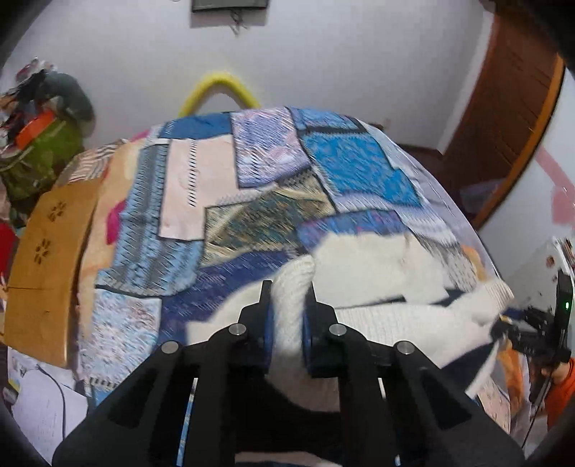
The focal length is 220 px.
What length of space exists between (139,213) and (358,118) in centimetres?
159.8

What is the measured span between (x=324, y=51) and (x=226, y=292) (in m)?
1.42

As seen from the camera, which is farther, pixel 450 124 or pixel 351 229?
pixel 450 124

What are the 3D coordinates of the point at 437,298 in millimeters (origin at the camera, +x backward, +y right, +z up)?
(-239, 202, -90)

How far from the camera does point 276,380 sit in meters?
0.09

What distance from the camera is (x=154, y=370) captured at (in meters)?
0.05

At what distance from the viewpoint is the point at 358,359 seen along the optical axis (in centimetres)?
6.2

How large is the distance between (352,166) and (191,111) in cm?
111.3

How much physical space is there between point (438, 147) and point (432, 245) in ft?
7.25

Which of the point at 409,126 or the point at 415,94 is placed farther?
the point at 409,126

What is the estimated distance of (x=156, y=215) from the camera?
0.36 m

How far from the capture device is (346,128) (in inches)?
22.69

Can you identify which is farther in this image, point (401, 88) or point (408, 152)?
point (408, 152)

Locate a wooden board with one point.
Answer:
(47,259)

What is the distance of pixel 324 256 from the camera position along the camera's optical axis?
263 millimetres

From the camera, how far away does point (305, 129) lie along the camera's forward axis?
0.55 metres

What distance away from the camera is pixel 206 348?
6.7 cm

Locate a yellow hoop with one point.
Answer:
[219,90]

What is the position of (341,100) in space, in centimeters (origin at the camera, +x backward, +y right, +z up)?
(-131.8, 37.1, 91.4)

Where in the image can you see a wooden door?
(503,126)
